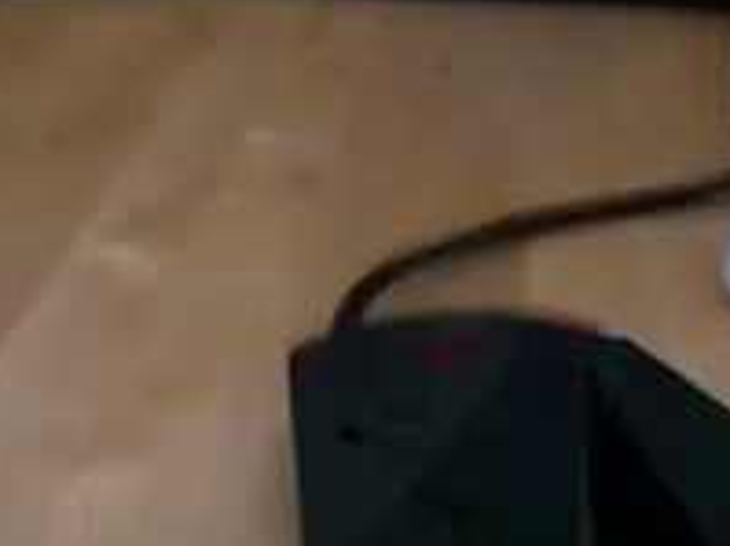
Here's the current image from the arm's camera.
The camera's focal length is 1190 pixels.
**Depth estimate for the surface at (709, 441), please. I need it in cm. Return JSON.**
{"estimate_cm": 8.0}

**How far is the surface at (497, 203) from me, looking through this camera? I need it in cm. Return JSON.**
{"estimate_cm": 49.1}

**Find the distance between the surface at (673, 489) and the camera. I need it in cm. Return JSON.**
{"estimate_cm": 7.4}

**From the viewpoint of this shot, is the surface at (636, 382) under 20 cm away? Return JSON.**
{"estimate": true}

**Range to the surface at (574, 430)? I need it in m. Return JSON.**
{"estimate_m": 0.084}

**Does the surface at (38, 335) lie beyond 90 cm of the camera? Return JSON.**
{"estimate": false}

